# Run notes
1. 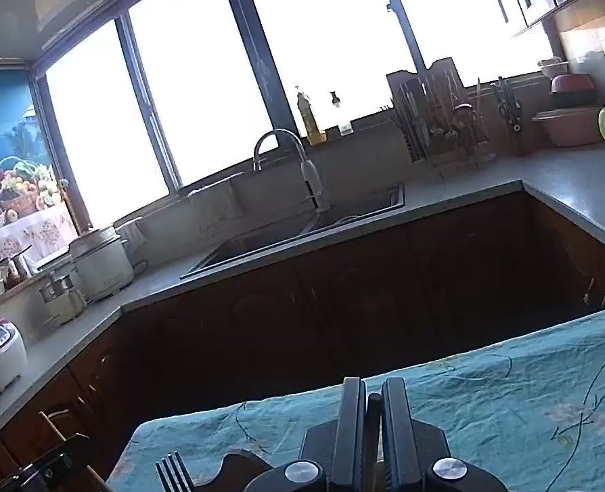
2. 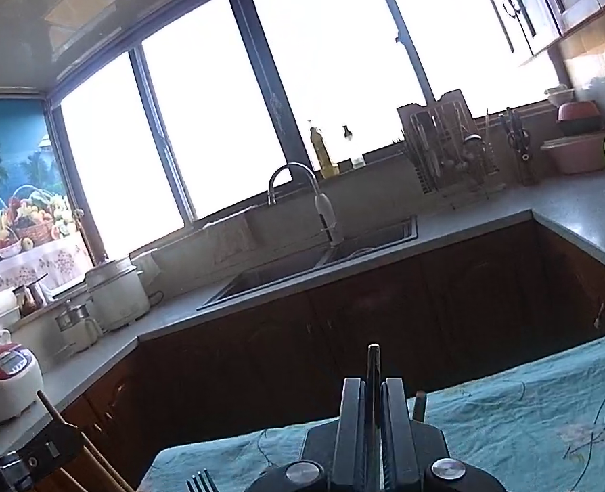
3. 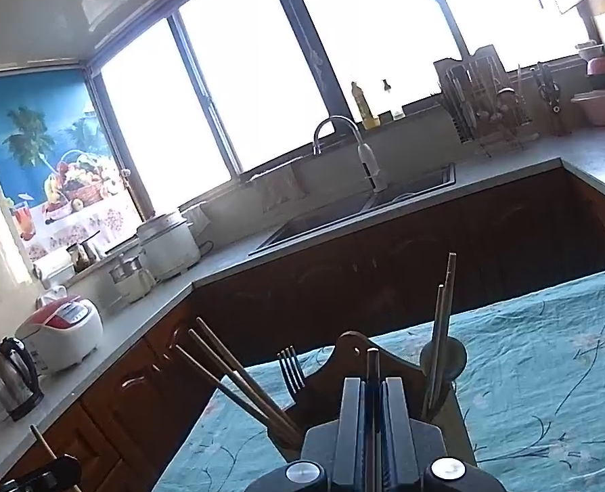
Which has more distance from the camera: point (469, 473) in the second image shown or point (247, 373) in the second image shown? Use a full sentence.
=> For point (247, 373) in the second image shown versus point (469, 473) in the second image shown, the deeper object is point (247, 373) in the second image shown.
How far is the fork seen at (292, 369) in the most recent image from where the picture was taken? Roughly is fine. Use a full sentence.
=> In camera coordinates, the fork seen at (292, 369) in the most recent image has a depth of 0.4 m.
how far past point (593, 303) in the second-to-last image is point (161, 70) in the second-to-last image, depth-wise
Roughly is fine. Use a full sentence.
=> Seen from the camera, point (161, 70) in the second-to-last image lies further off than point (593, 303) in the second-to-last image by about 1.3 m.
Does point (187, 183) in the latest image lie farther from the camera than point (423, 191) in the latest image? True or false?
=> True
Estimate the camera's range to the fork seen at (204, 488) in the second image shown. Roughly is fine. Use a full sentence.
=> The z-distance from the camera to the fork seen at (204, 488) in the second image shown is 0.5 m.
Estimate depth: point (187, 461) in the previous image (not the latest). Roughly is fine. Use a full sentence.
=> The depth of point (187, 461) in the previous image (not the latest) is 0.6 m.
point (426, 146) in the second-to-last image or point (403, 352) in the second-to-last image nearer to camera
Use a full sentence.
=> Of the two, point (426, 146) in the second-to-last image and point (403, 352) in the second-to-last image, the one nearest the camera is point (403, 352) in the second-to-last image.
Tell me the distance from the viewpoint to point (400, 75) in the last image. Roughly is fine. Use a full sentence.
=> Along the camera's viewing axis, point (400, 75) in the last image is 1.8 m out.
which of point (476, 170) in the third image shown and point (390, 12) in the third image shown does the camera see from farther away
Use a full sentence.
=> From the camera's viewpoint, the farther of point (476, 170) in the third image shown and point (390, 12) in the third image shown is point (390, 12) in the third image shown.
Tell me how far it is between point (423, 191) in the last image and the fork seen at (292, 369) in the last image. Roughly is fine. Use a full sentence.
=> As the crow flies, point (423, 191) in the last image to the fork seen at (292, 369) in the last image is 1.1 m.
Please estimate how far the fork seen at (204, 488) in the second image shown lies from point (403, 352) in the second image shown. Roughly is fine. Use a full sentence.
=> The distance separating the fork seen at (204, 488) in the second image shown and point (403, 352) in the second image shown is roughly 0.9 m.
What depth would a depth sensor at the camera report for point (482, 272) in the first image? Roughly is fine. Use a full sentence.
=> The z-distance from the camera to point (482, 272) in the first image is 1.1 m.
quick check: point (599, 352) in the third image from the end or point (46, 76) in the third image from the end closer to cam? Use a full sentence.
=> Point (599, 352) in the third image from the end and point (46, 76) in the third image from the end differ in depth, and the closer of them is point (599, 352) in the third image from the end.
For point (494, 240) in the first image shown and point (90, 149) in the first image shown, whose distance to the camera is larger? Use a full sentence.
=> Checking point (494, 240) in the first image shown against point (90, 149) in the first image shown, the farther from the camera turns out to be point (90, 149) in the first image shown.
